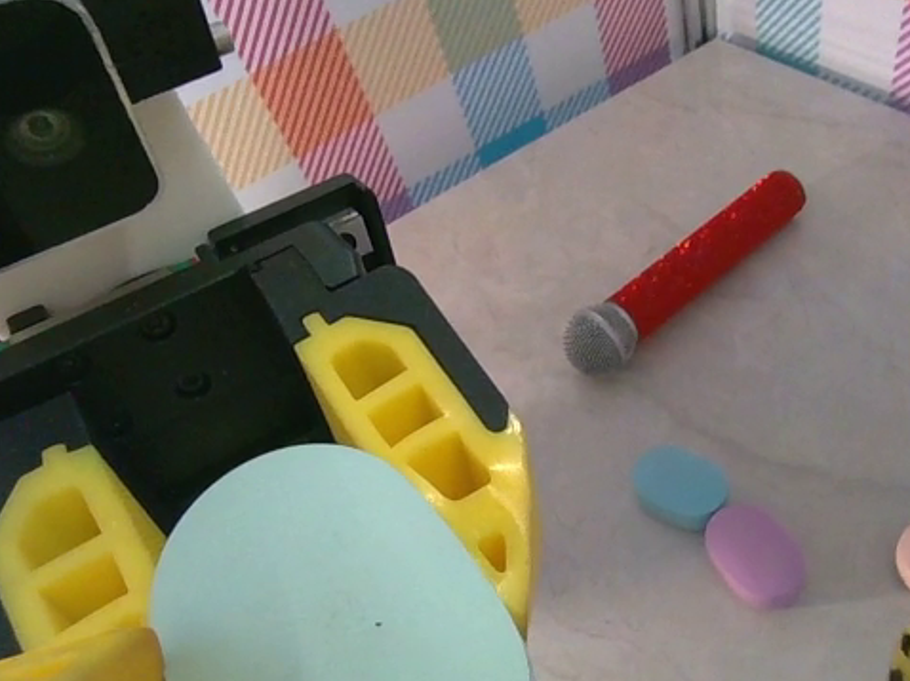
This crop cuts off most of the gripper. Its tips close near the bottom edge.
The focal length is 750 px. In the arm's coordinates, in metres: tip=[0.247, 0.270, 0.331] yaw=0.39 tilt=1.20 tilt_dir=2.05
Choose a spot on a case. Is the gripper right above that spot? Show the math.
Case: at (337, 651)
Going straight down, the gripper lands at: (530, 668)
Error right in the picture ≈ -0.022 m
Error up in the picture ≈ 0.002 m
Picture right, in the arm's axes = (cos(yaw), sin(yaw)) = (cos(0.39), sin(0.39)) = (0.925, 0.380)
Picture up, in the arm's axes = (-sin(yaw), cos(yaw)) = (-0.380, 0.925)
Move = error right · picture right + error up · picture up = -0.022 · (0.925, 0.380) + 0.002 · (-0.380, 0.925) = (-0.021, -0.007) m
New position = tip + move = (0.247, 0.270) + (-0.021, -0.007) = (0.226, 0.263) m
Distance to move = √((-0.021)² + (-0.007)²) = 0.022 m
Lined up (within 0.02 m)? 0.022 ≥ 0.02, so no
